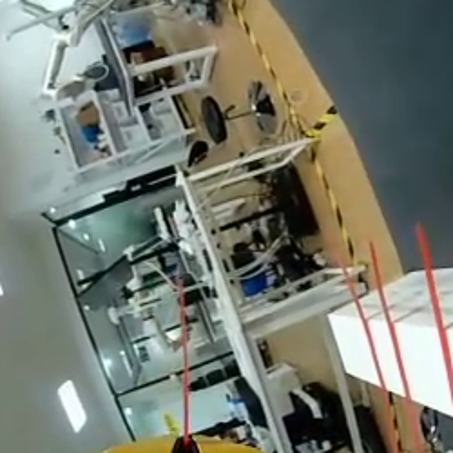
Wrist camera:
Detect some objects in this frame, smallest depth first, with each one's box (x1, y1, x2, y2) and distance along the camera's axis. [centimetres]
black wheeled stool: [201, 82, 279, 145]; 216.3 cm
white metal frame cart: [45, 13, 217, 174]; 429.3 cm

